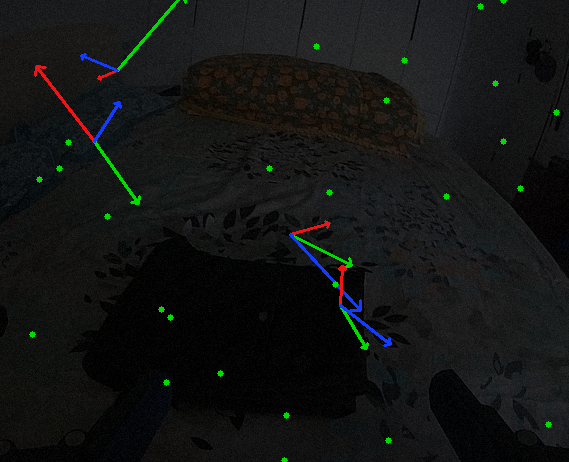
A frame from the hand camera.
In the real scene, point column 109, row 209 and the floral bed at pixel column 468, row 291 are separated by 74 centimeters, point to point.
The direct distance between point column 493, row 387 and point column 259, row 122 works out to 113 centimeters.
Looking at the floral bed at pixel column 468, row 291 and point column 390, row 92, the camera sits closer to the floral bed at pixel column 468, row 291.
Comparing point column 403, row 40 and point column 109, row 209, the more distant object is point column 403, row 40.
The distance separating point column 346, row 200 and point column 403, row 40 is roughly 194 centimeters.
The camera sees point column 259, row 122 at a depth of 115 centimeters.
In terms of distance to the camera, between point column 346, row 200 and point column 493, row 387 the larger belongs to point column 346, row 200.
